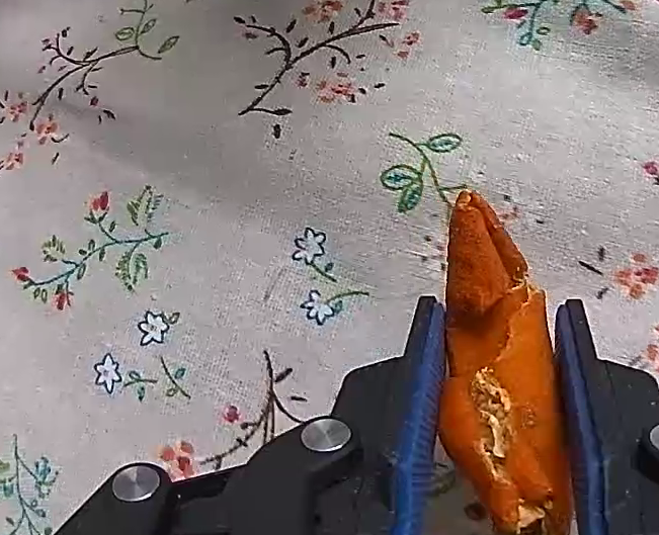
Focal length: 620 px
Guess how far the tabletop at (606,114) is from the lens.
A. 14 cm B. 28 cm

A

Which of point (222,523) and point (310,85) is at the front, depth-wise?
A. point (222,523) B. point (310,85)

A

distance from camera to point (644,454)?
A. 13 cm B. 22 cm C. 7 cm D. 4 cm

C

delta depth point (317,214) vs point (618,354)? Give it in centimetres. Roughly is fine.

3 cm

